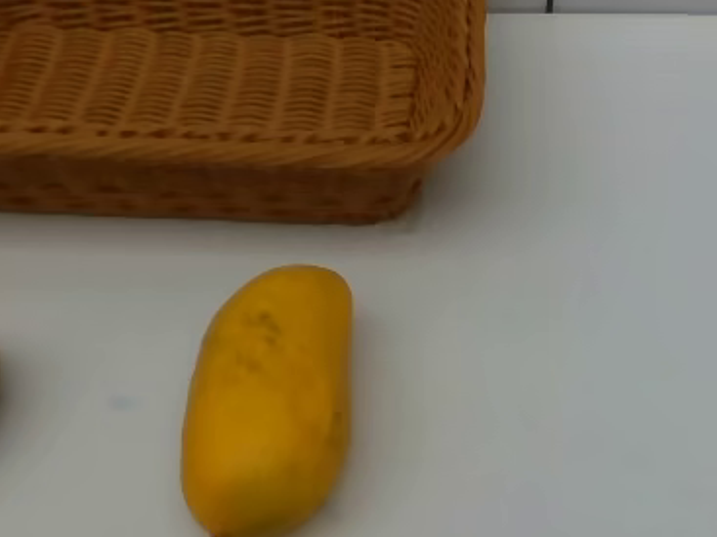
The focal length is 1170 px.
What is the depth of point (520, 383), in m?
0.473
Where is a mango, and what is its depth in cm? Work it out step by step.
Position in the image: (266, 397)
Edges: (189, 402), (351, 405)
Size in the image = √((351 - 189)² + (405 - 402)²) = 162 px
True size ≈ 5.8 cm
Depth = focal length · true size / size in the image = 1170 · 5.8 / 162 = 41.9 cm
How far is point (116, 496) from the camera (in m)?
0.438
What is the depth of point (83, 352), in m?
0.483
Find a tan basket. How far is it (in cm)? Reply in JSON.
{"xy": [147, 174], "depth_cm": 48.8}
